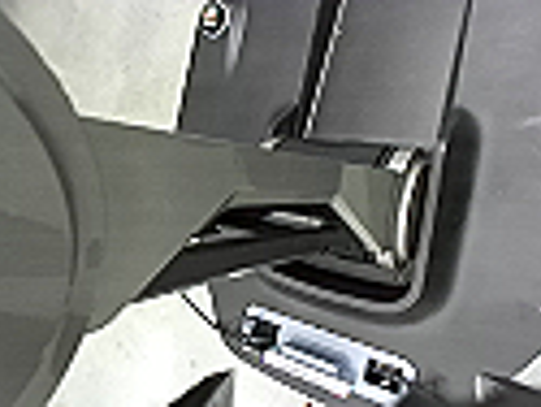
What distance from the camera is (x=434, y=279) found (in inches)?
15.02

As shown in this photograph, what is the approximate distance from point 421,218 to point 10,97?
1.109ft

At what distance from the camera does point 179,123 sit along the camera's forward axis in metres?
0.641

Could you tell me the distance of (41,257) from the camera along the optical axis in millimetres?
111

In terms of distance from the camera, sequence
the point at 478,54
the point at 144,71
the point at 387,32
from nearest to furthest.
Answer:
the point at 478,54, the point at 387,32, the point at 144,71

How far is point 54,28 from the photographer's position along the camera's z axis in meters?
1.411

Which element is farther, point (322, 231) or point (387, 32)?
point (387, 32)

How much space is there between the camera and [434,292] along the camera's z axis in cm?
38.1

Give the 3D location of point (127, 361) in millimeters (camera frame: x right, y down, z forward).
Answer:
(-399, 446, 1138)

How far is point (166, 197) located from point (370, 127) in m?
0.375

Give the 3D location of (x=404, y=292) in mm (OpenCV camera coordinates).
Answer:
(143, 95, 408)

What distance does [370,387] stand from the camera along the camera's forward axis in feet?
1.347

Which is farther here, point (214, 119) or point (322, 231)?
point (214, 119)

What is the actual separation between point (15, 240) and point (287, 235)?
0.189 metres

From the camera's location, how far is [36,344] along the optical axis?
117 millimetres

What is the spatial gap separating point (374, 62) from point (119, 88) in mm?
936

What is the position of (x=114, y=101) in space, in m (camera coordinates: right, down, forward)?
(-0.468, -0.309, 1.227)

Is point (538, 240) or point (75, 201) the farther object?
point (538, 240)

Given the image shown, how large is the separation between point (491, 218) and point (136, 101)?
1.047 m

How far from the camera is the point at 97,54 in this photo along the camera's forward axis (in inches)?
50.10

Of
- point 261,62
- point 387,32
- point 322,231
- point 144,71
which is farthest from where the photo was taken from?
point 144,71

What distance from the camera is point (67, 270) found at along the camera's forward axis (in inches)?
4.62

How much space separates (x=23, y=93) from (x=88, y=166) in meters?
0.025
